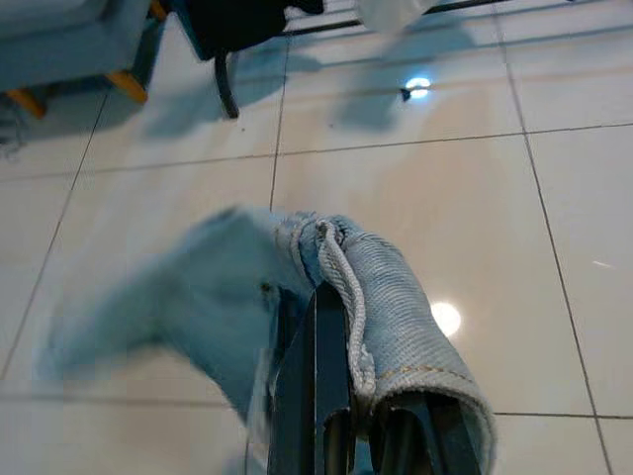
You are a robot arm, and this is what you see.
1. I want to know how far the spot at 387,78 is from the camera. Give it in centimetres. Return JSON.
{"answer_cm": 100.1}
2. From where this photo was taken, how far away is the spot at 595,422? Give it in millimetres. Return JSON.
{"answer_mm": 625}
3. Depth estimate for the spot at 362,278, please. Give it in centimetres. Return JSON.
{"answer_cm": 8.4}
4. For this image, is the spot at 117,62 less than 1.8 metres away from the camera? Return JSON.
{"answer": true}
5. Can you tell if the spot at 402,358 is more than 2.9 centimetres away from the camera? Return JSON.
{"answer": true}
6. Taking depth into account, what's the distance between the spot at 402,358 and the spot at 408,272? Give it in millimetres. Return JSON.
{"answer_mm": 28}
